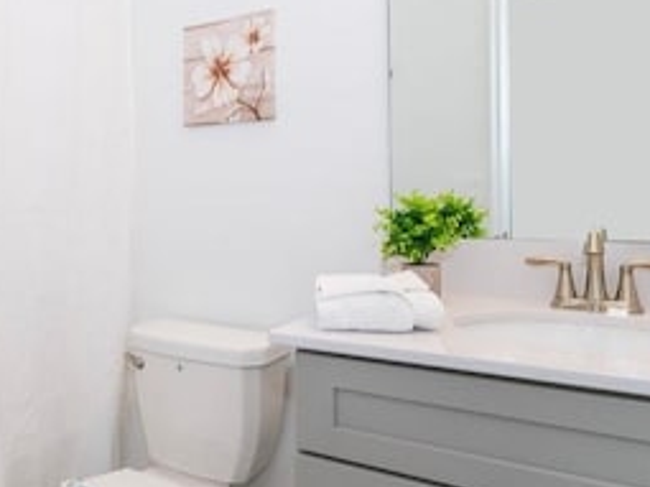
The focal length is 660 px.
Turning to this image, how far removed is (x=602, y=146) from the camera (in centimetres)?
141

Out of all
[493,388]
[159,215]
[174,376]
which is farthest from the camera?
[159,215]

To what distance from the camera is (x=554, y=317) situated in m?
1.31

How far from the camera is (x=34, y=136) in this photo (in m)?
1.52

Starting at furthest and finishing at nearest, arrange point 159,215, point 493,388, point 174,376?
point 159,215
point 174,376
point 493,388

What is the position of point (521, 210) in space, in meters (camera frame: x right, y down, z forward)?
(0.39, -0.07, 1.46)

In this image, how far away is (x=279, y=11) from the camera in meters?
1.63

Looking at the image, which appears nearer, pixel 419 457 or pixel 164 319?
pixel 419 457

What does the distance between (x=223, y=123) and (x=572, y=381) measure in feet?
3.59

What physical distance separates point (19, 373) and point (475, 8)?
1.32 metres

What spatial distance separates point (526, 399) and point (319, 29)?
1.01m

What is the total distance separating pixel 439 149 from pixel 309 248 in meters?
0.38

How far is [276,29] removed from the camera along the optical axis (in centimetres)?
163

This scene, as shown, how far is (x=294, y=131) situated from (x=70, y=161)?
581mm

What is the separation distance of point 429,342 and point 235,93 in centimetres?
90

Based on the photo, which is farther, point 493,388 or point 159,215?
point 159,215

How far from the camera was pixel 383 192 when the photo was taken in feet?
5.07

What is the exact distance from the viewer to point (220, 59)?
1.69 m

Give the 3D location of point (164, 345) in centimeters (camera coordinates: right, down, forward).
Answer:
(-40, 24, 156)

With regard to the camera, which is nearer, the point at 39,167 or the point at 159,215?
the point at 39,167

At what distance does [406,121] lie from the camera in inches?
59.7

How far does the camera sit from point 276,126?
1648 mm

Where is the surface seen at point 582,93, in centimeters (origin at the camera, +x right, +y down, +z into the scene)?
(51, -31, 142)
